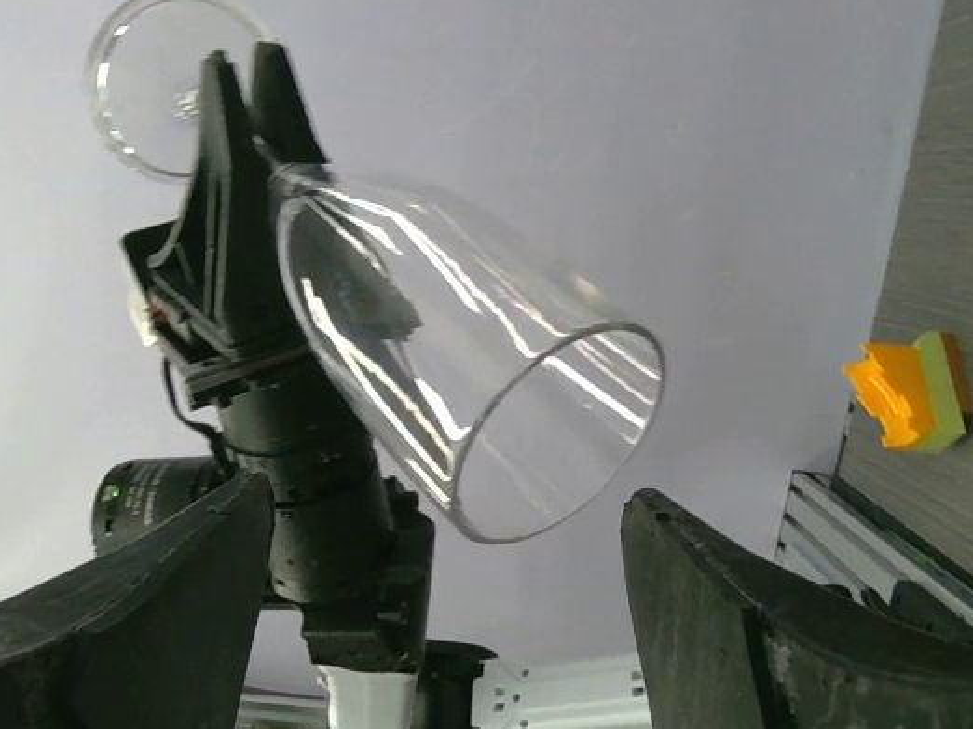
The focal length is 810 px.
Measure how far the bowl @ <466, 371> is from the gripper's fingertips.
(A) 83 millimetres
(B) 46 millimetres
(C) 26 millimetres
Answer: C
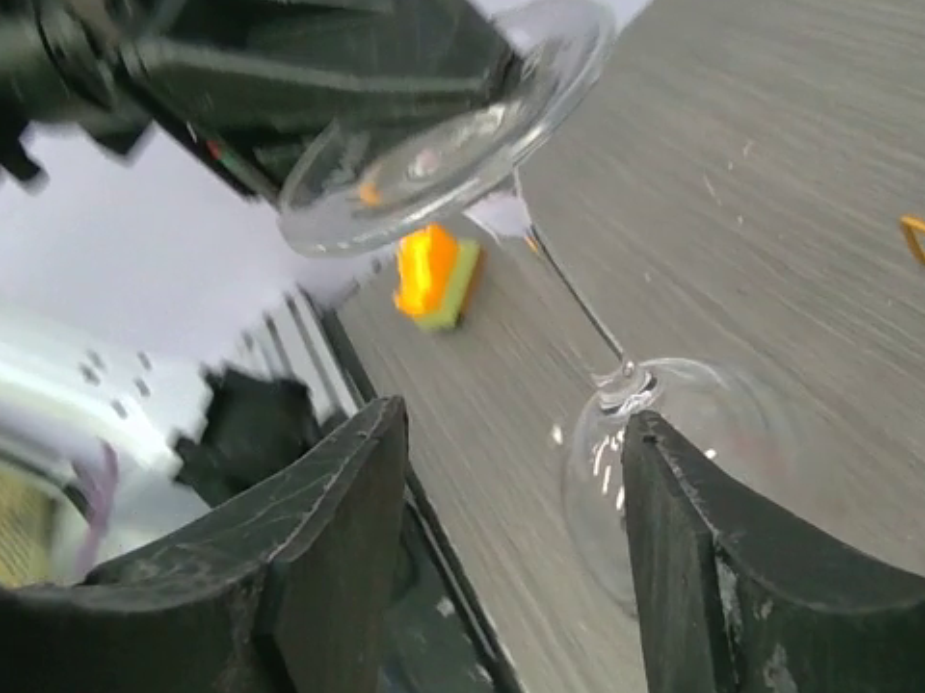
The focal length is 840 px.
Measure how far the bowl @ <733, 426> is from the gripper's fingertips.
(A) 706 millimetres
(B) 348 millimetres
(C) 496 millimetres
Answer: B
